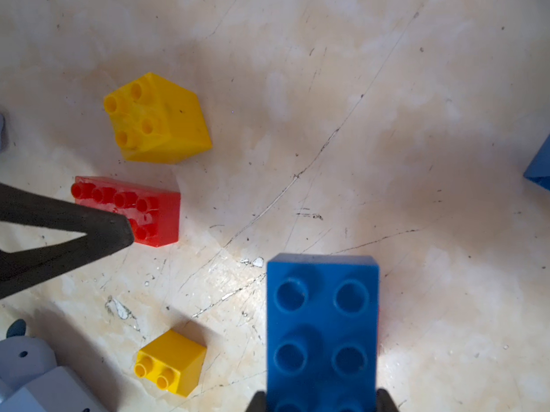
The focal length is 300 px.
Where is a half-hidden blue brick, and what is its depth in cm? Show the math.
Position in the image: (321, 290)
Edge pixels: (267, 374), (375, 374)
Size in pixels = 375 - 267 = 108 px
Actual size: about 3.0 cm
Depth = focal length * actual size / size in pixels = 300 * 3.0 / 108 = 8.3 cm
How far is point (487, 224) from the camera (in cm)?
15.7
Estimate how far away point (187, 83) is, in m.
0.181
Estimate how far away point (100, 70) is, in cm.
19.3
